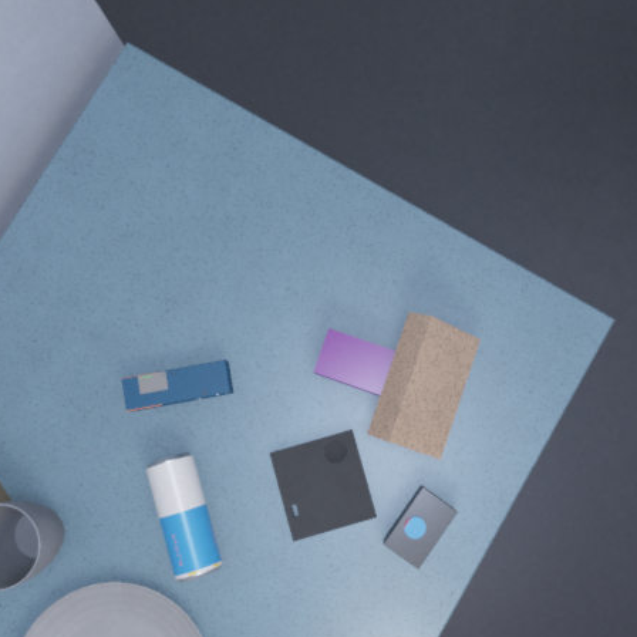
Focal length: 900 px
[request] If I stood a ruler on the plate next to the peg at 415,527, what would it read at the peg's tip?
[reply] 0.7cm
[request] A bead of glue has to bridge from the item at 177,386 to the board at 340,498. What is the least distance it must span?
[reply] 8.1cm
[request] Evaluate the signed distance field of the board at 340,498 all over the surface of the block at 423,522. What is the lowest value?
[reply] 2.0cm
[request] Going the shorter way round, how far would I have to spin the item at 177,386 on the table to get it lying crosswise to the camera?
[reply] 10 degrees
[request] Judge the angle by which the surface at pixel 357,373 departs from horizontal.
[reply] 0 degrees
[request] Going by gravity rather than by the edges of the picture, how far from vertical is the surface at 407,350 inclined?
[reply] 40 degrees
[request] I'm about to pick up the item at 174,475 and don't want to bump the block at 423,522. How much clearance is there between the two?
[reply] 17.9cm
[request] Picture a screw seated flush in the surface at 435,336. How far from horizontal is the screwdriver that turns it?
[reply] 50 degrees
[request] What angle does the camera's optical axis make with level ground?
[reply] 82 degrees
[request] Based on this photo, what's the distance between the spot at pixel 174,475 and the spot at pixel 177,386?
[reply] 10.2cm
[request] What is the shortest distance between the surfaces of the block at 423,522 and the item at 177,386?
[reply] 23.6cm
